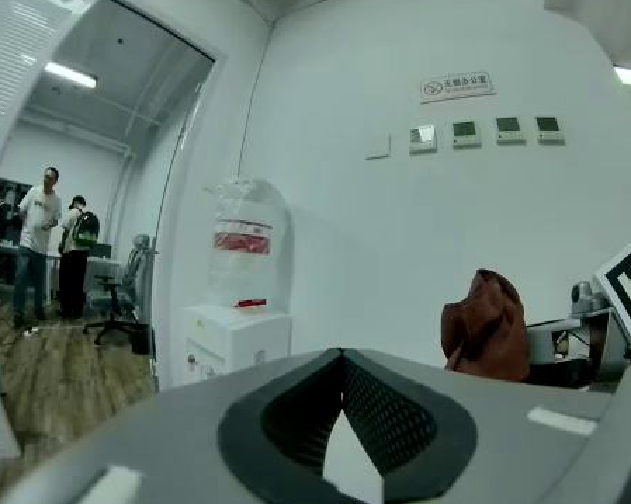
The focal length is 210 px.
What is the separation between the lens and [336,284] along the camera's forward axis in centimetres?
70.0

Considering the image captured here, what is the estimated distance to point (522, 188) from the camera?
401mm

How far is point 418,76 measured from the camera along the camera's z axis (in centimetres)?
58.9

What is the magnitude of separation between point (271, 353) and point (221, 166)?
105.3cm

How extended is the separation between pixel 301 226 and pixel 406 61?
80.2 centimetres

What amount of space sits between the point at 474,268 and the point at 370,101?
0.704 meters

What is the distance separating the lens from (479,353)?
135 millimetres

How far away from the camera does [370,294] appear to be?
62.9 cm

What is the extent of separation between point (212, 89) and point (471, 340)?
1654mm

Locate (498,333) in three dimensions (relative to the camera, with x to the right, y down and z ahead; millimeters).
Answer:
(145, 68, 128)

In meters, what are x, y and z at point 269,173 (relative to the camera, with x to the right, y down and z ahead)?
(-0.222, -0.368, 0.962)

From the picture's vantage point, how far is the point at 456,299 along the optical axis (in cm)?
48.7

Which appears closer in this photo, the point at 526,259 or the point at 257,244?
the point at 526,259

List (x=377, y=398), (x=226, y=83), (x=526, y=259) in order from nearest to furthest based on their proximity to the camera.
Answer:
(x=377, y=398), (x=526, y=259), (x=226, y=83)

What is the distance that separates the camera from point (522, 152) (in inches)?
15.67

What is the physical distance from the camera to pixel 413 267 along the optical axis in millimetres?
562

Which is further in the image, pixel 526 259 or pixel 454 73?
pixel 454 73

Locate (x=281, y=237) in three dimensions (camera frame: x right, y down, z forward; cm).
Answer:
(-12.4, -5.1, 77.8)

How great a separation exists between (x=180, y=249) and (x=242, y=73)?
48.45 inches

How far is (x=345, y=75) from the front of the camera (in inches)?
30.89

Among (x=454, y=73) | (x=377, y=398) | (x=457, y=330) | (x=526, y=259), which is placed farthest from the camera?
(x=454, y=73)

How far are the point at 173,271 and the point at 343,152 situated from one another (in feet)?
3.321

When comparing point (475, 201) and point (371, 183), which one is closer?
point (475, 201)
